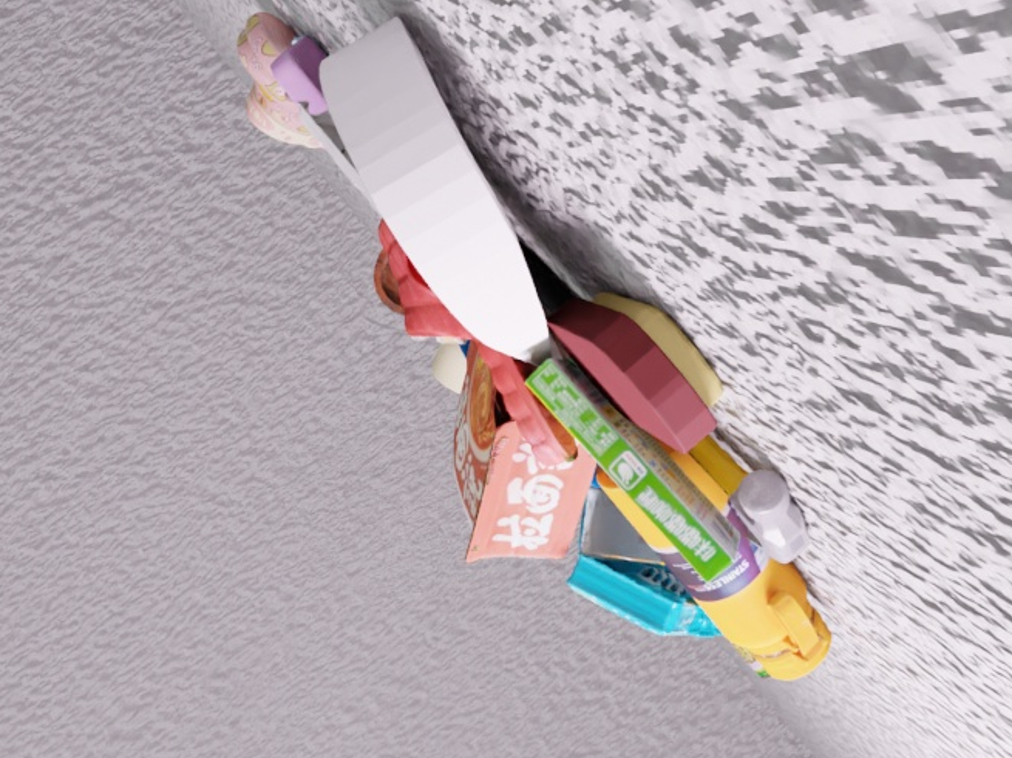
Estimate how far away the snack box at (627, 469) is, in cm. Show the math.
Opposite edges: (543, 360), (731, 567)
Actual size across the line of sight ≈ 18.2 cm
Apparent size = √((731 − 543)² + (567 − 360)²) = 280 px
Focal length ≈ 1420 px
Distance from the camera = focal length × actual size ÷ apparent size = 1420 × 18.2 ÷ 280 = 92.3 cm
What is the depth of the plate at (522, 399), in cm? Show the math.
Opposite edges: (466, 340), (541, 469)
Actual size across the line of sight ≈ 14.5 cm
Apparent size = √((541 − 466)² + (469 − 340)²) = 149 px
Distance from the camera = focal length × actual size ÷ apparent size = 1420 × 14.5 ÷ 149 = 138.2 cm
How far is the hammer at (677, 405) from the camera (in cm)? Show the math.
Opposite edges: (523, 245), (795, 557)
Actual size across the line of sight ≈ 28.2 cm
Apparent size = √((795 − 523)² + (557 − 245)²) = 414 px
Distance from the camera = focal length × actual size ÷ apparent size = 1420 × 28.2 ÷ 414 = 96.7 cm
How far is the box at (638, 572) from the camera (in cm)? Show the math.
Opposite edges: (592, 490), (717, 636)
Actual size across the line of sight ≈ 16.1 cm
Apparent size = √((717 − 592)² + (636 − 490)²) = 192 px
Distance from the camera = focal length × actual size ÷ apparent size = 1420 × 16.1 ÷ 192 = 119.1 cm
